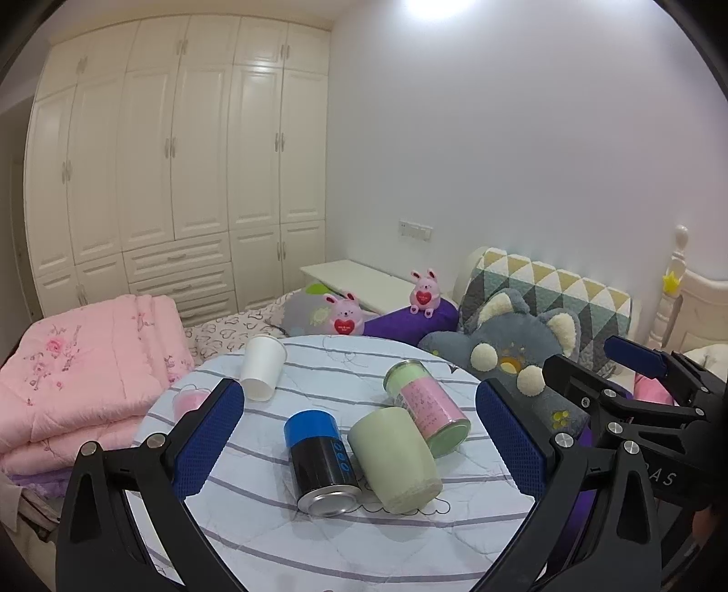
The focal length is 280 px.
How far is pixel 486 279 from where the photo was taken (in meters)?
1.00

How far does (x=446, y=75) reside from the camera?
3.397ft

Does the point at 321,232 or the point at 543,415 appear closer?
the point at 543,415

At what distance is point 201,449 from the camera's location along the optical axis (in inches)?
2.78

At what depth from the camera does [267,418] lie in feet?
1.16

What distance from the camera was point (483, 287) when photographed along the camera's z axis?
100.0 cm

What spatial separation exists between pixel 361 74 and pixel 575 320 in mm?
1907

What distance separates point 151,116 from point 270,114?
87.3 centimetres

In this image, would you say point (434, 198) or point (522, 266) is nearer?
point (522, 266)

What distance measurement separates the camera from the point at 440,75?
1061 mm

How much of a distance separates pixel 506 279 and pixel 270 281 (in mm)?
1690

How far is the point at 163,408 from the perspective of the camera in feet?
1.10

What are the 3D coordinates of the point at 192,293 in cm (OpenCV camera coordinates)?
(-116.5, -4.4, 172.6)

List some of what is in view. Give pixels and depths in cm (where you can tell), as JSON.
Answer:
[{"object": "small pink cup", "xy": [189, 403]}, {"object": "round table", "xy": [319, 536], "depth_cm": 20.1}, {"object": "black can", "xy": [319, 457], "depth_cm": 24.1}, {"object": "white cup", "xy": [261, 366], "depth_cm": 38.5}, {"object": "pale green cup", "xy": [394, 459], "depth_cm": 23.8}, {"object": "clear jar", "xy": [427, 407]}]

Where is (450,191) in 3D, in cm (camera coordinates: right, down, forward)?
(44.8, -52.7, 125.2)

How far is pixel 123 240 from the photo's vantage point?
1.31 meters

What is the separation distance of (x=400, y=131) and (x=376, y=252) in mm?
780

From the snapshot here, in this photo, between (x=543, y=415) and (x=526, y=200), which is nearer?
(x=543, y=415)
